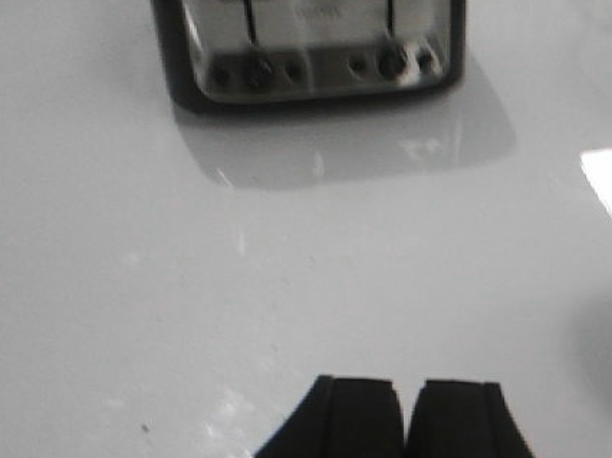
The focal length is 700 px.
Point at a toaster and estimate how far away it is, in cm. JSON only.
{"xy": [256, 30], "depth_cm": 57.5}
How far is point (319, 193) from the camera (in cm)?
56.1
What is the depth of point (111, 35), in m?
0.737
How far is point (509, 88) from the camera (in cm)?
68.1
